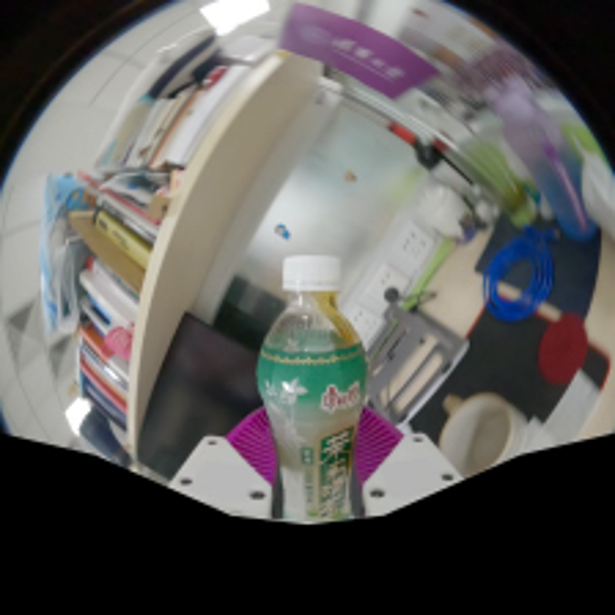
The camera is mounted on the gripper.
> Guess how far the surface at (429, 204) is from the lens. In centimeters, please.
39.6 centimeters
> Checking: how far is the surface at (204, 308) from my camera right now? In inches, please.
22.6 inches
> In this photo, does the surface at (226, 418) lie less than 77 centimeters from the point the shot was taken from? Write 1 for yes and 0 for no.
1
